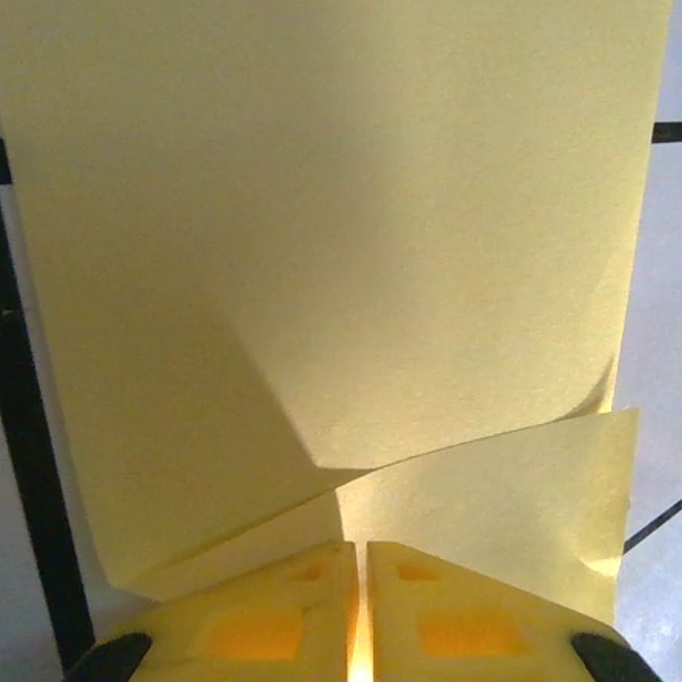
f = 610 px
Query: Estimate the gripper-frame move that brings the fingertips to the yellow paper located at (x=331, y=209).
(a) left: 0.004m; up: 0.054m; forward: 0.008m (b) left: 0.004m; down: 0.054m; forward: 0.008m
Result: (a) left: 0.004m; up: 0.054m; forward: 0.008m
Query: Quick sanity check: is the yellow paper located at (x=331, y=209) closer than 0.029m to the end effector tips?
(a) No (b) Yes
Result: (a) No
